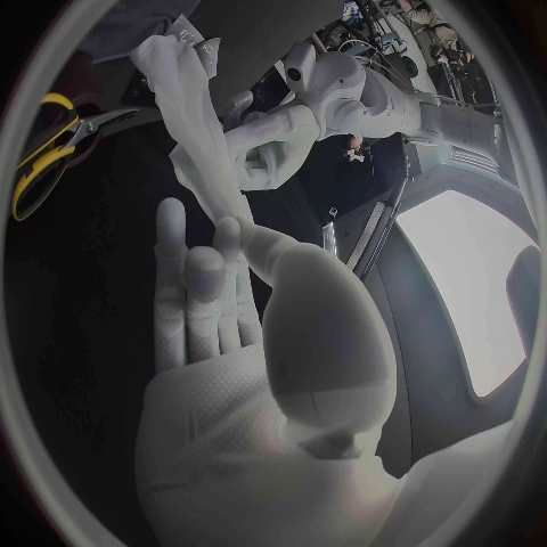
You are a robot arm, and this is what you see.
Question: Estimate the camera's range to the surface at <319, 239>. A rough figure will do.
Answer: 205 cm

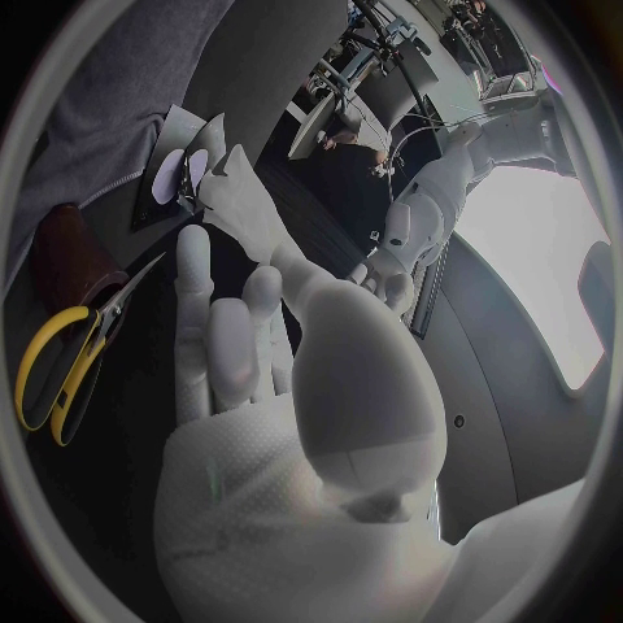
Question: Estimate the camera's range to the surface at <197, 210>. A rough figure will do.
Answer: 35 cm

